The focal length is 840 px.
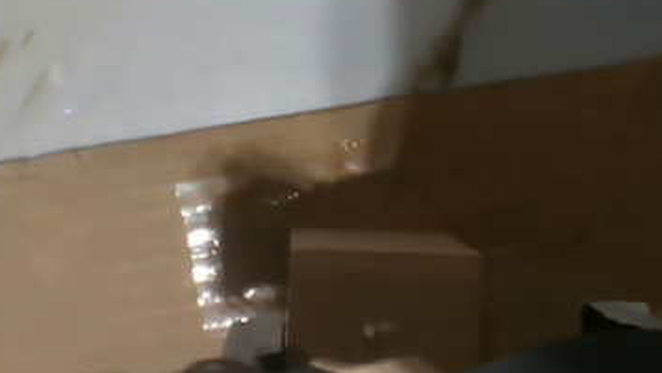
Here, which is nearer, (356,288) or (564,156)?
(356,288)

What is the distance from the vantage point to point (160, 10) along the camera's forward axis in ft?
0.867

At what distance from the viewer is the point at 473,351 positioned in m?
0.222

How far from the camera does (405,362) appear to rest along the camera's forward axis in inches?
8.72

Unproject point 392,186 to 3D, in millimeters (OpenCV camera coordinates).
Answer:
(19, 0, 269)

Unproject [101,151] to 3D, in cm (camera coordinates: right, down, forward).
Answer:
(-7.4, -1.1, 26.5)

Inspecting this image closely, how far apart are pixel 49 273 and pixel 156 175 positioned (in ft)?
0.154

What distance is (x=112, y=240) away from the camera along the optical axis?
10.53 inches

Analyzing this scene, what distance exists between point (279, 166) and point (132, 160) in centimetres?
4.7

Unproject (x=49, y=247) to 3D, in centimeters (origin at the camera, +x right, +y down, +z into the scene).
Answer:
(-9.0, 2.0, 26.7)

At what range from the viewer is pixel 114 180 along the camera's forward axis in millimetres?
266

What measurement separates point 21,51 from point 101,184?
0.164ft

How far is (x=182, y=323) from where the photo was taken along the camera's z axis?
27.0 centimetres

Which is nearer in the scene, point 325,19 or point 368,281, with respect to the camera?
point 368,281

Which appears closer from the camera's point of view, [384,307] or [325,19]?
[384,307]

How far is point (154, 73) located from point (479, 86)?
0.104 metres

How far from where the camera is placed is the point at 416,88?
0.886 ft

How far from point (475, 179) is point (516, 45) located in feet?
0.147

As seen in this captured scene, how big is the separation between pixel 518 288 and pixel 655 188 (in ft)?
0.175

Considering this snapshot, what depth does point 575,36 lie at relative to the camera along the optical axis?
27.1 centimetres

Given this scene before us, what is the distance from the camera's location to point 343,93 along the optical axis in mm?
269
